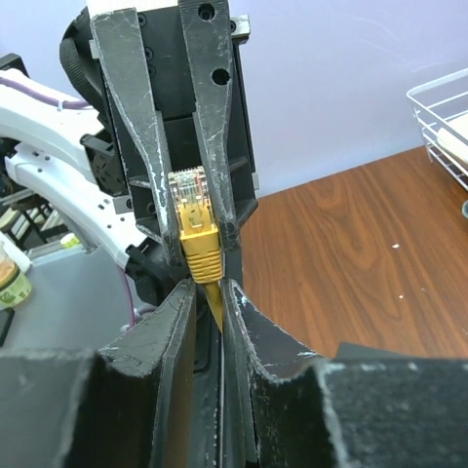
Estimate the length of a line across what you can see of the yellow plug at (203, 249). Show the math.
Actual span ≈ 1.2 cm
Edges: (185, 253), (219, 247)
Span in pixels = sqrt((219 - 185)^2 + (253 - 247)^2) = 35 px
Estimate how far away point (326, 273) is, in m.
0.525
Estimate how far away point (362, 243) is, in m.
0.540
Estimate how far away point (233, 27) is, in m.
0.186
